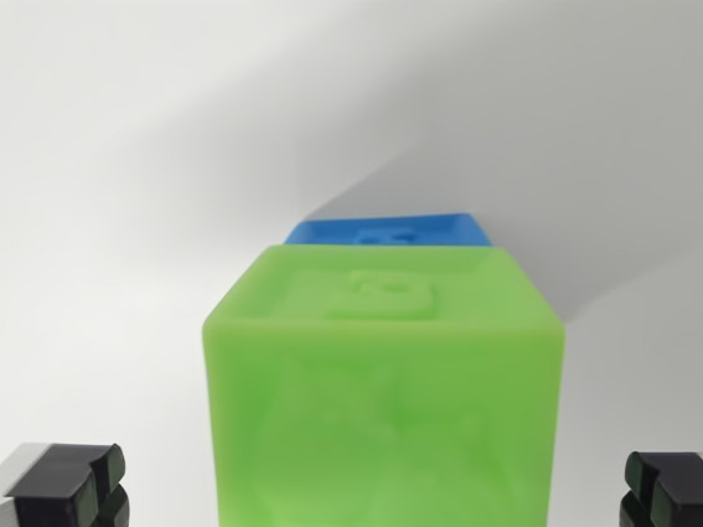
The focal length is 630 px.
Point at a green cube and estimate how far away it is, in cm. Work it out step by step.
Pixel: (384, 378)
Edge pixels: (212, 420), (554, 420)
Size in the image = 554 - 212 = 342 px
True size ≈ 5.4 cm
Distance from the camera = focal length × true size / size in the image = 630 × 5.4 / 342 = 9.9 cm
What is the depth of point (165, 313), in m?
0.205
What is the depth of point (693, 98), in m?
0.184
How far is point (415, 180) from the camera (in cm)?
19.1
